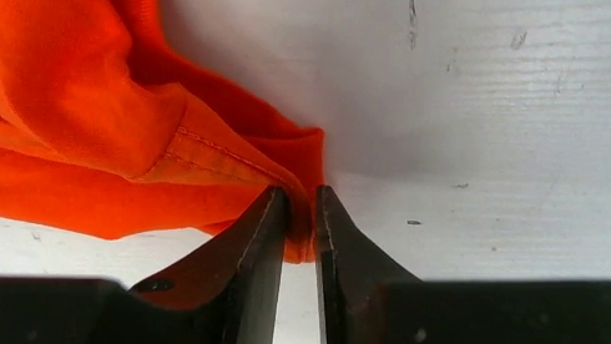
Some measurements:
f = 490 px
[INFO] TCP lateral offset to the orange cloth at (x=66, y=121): left: 6.6 centimetres
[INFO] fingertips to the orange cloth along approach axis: 1.0 centimetres
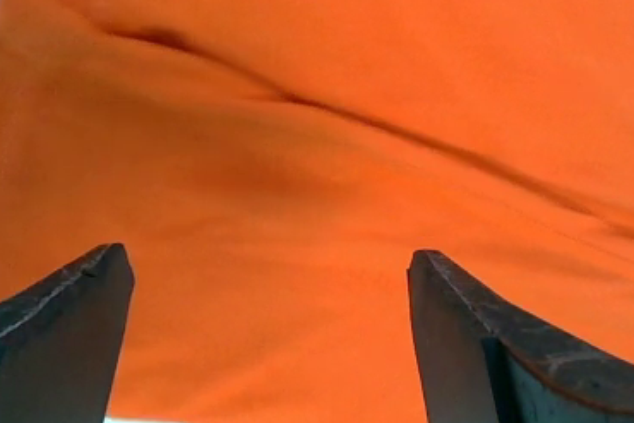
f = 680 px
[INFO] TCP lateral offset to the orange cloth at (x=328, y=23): right: 1.5 centimetres
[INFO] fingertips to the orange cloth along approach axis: 6.9 centimetres
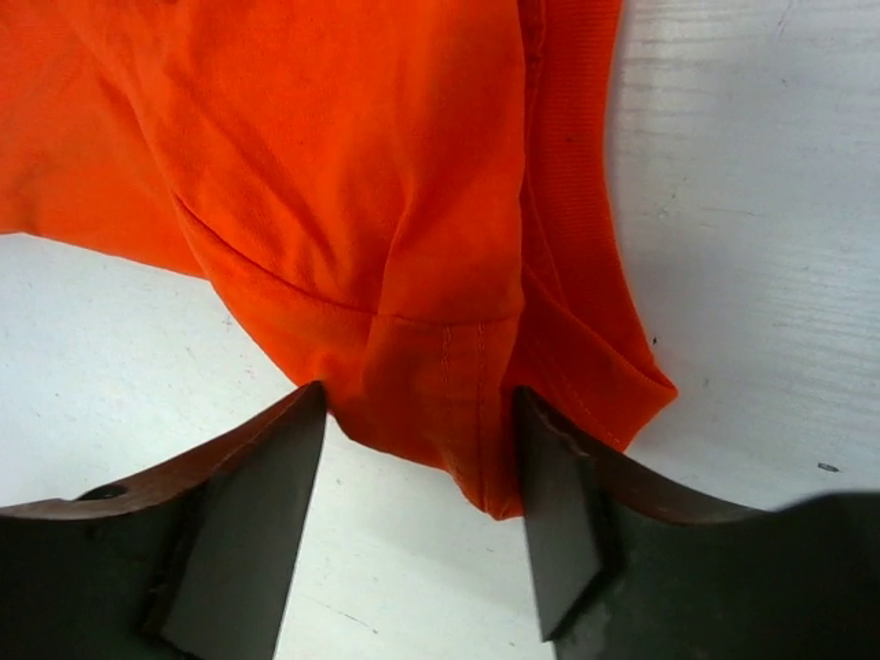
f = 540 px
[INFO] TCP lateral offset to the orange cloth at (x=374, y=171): left: 0.9 centimetres
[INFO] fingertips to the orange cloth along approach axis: 2.9 centimetres
